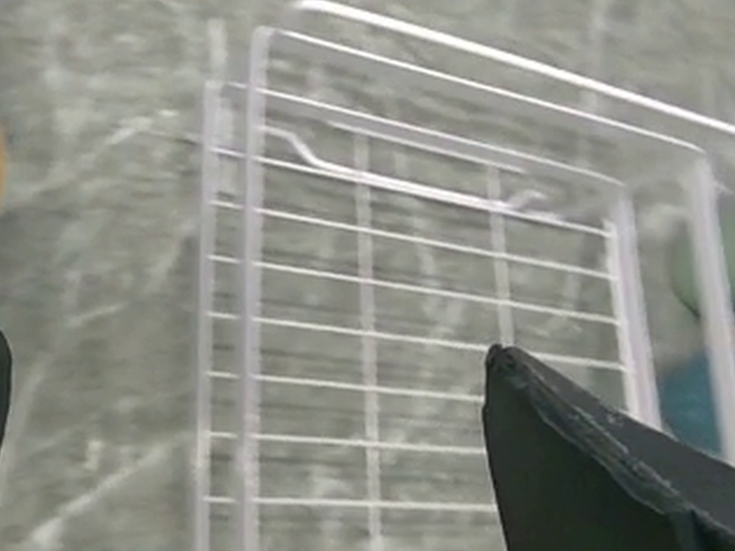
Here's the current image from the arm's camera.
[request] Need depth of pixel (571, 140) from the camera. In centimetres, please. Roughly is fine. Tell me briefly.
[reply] Looking through the camera, pixel (571, 140) is about 61 centimetres away.
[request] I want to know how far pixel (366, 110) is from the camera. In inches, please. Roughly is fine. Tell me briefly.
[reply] Pixel (366, 110) has a depth from the camera of 21 inches.
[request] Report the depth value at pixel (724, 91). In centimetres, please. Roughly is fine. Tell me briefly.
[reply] Pixel (724, 91) appears at a camera distance of 72 centimetres.
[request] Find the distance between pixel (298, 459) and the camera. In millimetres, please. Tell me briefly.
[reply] Pixel (298, 459) has a depth from the camera of 448 millimetres.
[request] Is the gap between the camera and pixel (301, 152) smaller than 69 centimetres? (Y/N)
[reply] Y.
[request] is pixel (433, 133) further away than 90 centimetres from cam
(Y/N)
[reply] N.
